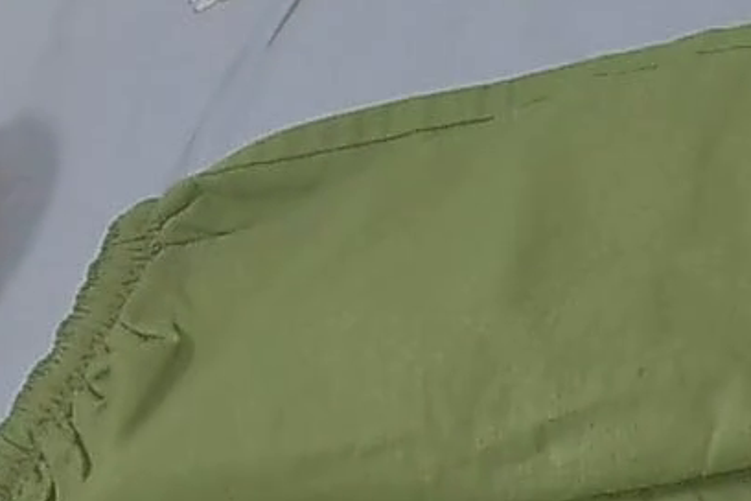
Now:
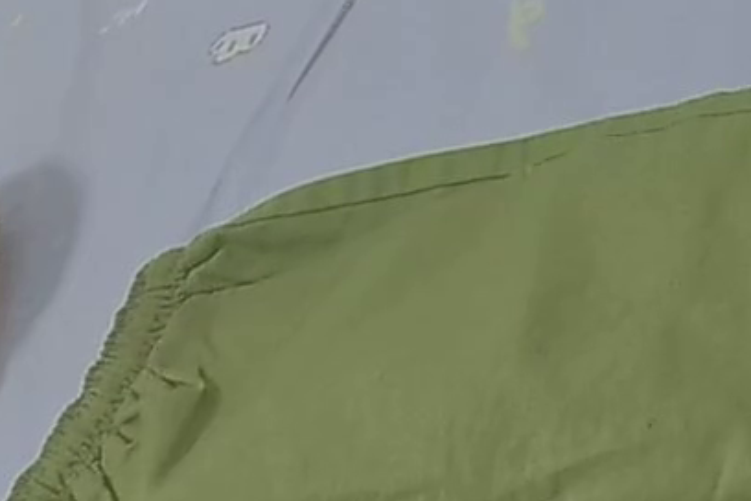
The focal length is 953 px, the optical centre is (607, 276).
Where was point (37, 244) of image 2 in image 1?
[13, 199]
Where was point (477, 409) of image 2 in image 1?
[457, 359]
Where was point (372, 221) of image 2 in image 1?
[352, 167]
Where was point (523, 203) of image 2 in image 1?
[508, 146]
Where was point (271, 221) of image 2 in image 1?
[248, 169]
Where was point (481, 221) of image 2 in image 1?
[464, 165]
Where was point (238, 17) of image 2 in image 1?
out of view
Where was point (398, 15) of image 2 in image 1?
out of view
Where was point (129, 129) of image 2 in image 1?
[107, 81]
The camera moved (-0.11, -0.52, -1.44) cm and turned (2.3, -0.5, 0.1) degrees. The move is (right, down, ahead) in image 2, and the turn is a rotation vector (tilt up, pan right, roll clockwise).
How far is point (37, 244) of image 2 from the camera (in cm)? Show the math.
In image 1: (13, 199)
Lens distortion: too large to triangulate
Depth by eye ≈ 53.0 cm
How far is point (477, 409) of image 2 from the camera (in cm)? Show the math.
In image 1: (457, 359)
Lens distortion: small
Without the rotation = (457, 359) rotated by (-2.3, 0.5, -0.1) degrees = (465, 398)
Parallax in x = 465 − 477 = -12 px
Pixels from centre = 465 − 607 = -142 px
Depth = (focal length × move right − pixels from centre × move ahead) ÷ parallax = (953 × (-0.11) − (-142) × (-1.44)) ÷ (-12) = (-104.83 − 204.48) ÷ (-12) = -309.31 ÷ (-12) = 25.8 cm
